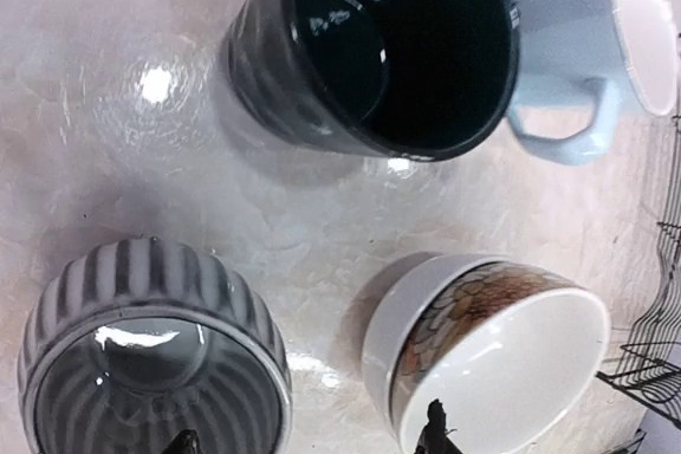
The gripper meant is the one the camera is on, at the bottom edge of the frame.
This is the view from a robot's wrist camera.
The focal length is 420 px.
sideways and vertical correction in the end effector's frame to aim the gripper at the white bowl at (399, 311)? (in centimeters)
It's 4.2 centimeters to the right and 2.1 centimeters down in the gripper's frame.
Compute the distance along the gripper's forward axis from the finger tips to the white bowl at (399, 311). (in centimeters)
8.7 centimeters in the pointing direction.
